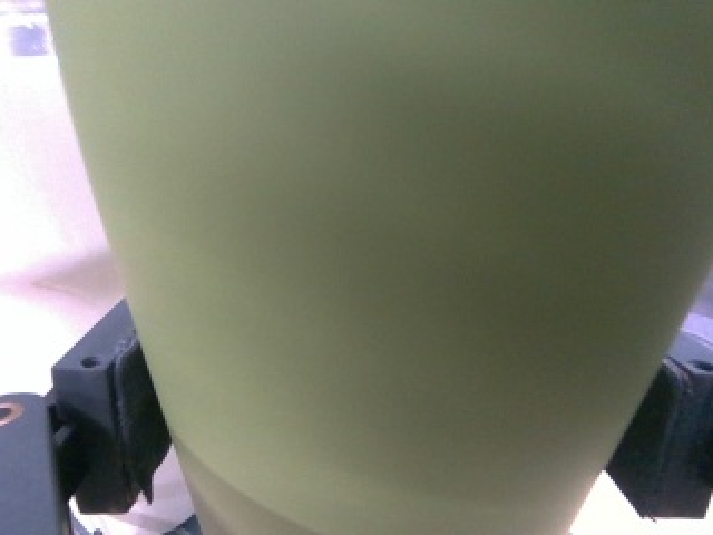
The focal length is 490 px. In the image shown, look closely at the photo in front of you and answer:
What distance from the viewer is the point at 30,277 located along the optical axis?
0.094 m

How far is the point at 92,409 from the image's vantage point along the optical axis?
65 mm

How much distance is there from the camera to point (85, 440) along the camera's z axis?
0.067 metres

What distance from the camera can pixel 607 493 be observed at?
0.914ft

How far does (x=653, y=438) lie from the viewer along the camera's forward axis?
7.5 centimetres

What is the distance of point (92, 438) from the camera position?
0.067 meters

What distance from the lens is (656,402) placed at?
7.4 centimetres

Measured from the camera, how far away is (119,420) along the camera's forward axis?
0.222ft

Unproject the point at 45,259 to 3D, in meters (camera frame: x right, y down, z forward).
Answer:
(-0.062, -0.002, 0.092)

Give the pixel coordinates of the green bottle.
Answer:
[408,257]
